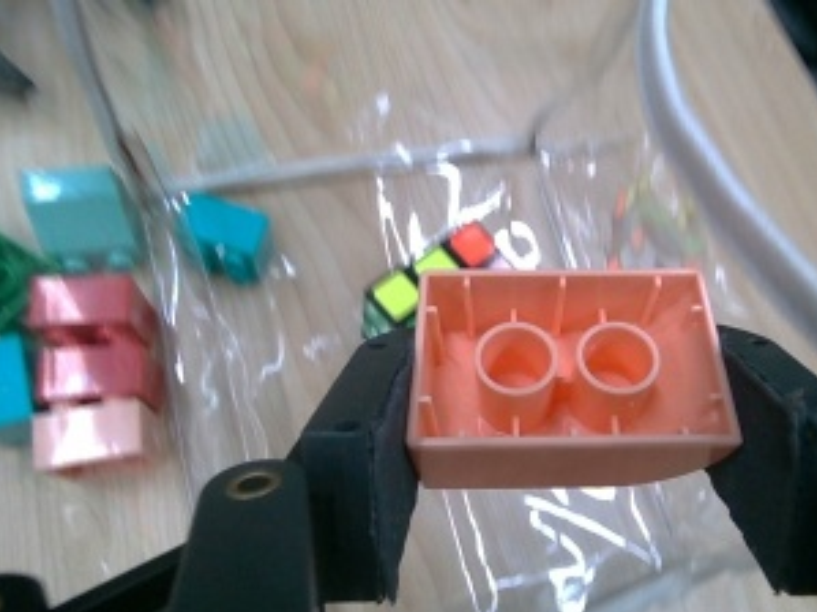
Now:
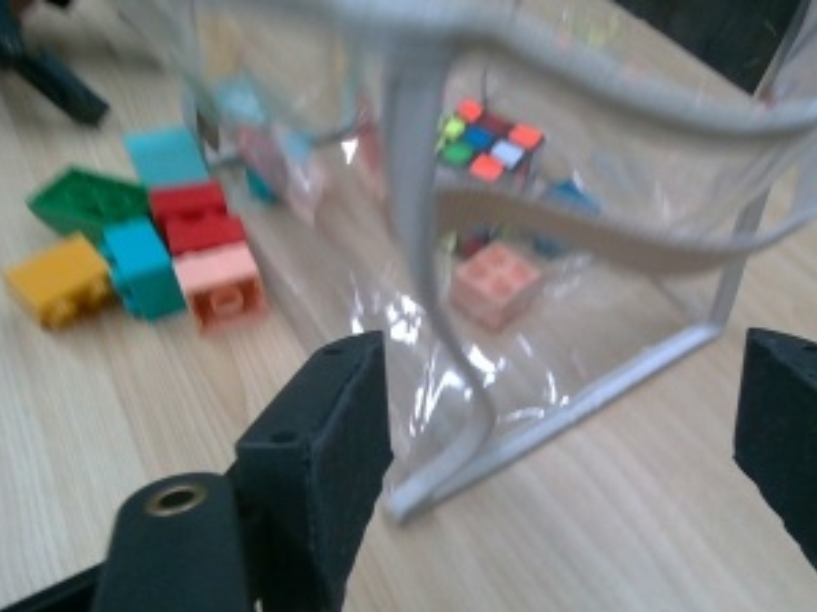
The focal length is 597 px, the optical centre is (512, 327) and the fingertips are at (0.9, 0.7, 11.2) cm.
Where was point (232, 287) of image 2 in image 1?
[107, 462]
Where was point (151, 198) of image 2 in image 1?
[32, 296]
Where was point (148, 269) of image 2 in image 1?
out of view
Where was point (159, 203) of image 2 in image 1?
[37, 312]
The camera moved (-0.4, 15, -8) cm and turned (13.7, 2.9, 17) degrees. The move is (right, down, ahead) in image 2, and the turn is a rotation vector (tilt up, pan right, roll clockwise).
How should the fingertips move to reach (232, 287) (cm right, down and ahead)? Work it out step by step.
Match in image 1: (107, 462)
Lens distortion: small
With the camera's turn undone = (107, 462) rotated by (-13.7, -2.9, -17) degrees = (100, 772)
Disparity in y = 772 − 287 = 485 px
Pixels from centre = 772 − 327 = 445 px
Depth = (focal length × move down − pixels from centre × move ahead) / disparity = (597 × 15 − 445 × (-8)) / 485 = (8955 − (-3560)) / 485 = 12515 / 485 = 25.8 cm
Right of the camera = (x − centre x) × depth / focal length = (232 − 512) × 25.8 / 597 = -12.1 cm
Down from the camera = (y − centre y) × depth / focal length = (287 − 327) × 25.8 / 597 = -1.7 cm
From the fingertips = (right, down, depth) − fingertips = (-12.1, -1.7, 25.8) − (0.9, 0.7, 11.2) = (-13.0, -2.4, 14.6) cm
Would the fingertips close on that exact spot? no
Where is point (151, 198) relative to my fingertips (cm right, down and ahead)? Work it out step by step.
Match in image 1: (32, 296)
Lens distortion: small
With the camera's turn undone = (32, 296) rotated by (-13.7, -2.9, -17) degrees = (-9, 601)
Disparity in y = 601 − 198 = 403 px
Pixels from centre = 601 − 327 = 274 px
Depth = (focal length × move down − pixels from centre × move ahead) / disparity = (597 × 15 − 274 × (-8)) / 403 = (8955 − (-2192)) / 403 = 11147 / 403 = 27.7 cm
Right of the camera ≈ -16.9 cm
Down from the camera ≈ -6.1 cm
From the fingertips = (right, down, depth) − fingertips = (-16.9, -6.1, 27.7) − (0.9, 0.7, 11.2) = (-17.8, -6.8, 16.5) cm
Would the fingertips close on that exact spot? no
